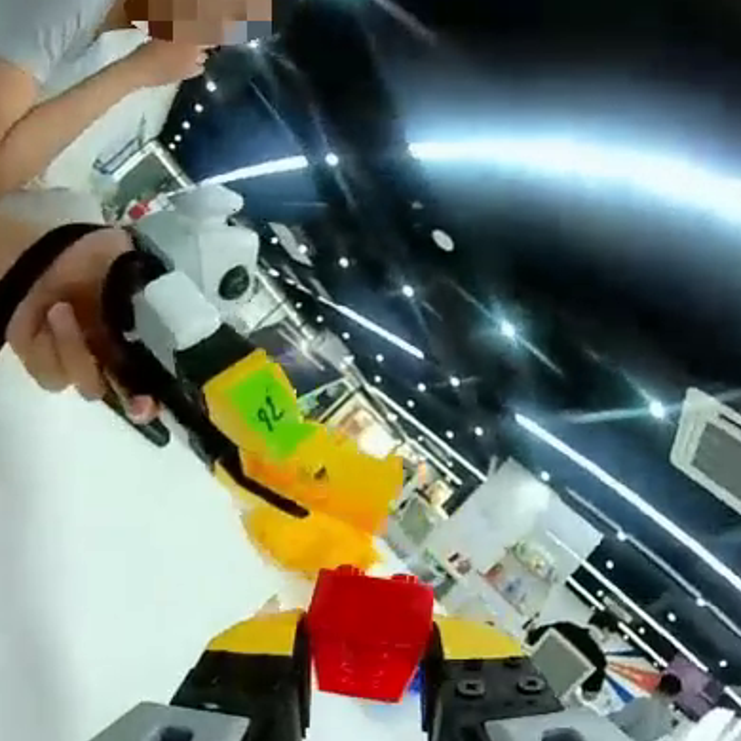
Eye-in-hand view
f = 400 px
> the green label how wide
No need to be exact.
0.02 m
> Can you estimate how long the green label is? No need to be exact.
0.03 m
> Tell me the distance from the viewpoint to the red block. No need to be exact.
0.10 m
